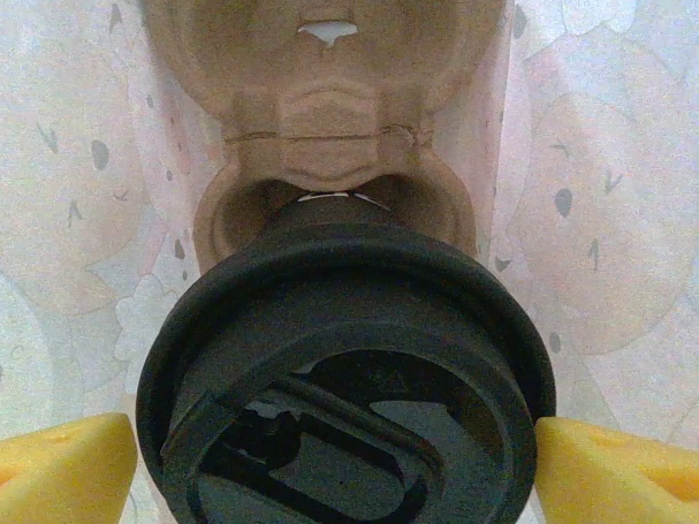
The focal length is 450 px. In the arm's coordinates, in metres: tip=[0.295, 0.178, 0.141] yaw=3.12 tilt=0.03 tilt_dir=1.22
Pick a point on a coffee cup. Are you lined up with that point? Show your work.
Coffee cup: at (342, 369)
Spot straight below the gripper: (333, 437)
Offset right in the picture ≈ 0.001 m
Offset up in the picture ≈ 0.024 m
Picture right, in the arm's axes = (cos(yaw), sin(yaw)) = (cos(3.12), sin(3.12)) = (-1.000, 0.022)
Picture up, in the arm's axes = (-sin(yaw), cos(yaw)) = (-0.022, -1.000)
Move = offset right * picture right + offset up * picture up = 0.001 * (-1.000, 0.022) + 0.024 * (-0.022, -1.000) = (-0.002, -0.024) m
Goal = tip + move = (0.295, 0.178) + (-0.002, -0.024) = (0.293, 0.154) m
Distance to move = sqrt((-0.002)^2 + (-0.024)^2) = 0.024 m
Lined up (within 0.02 m)? 0.024 >= 0.02, so no
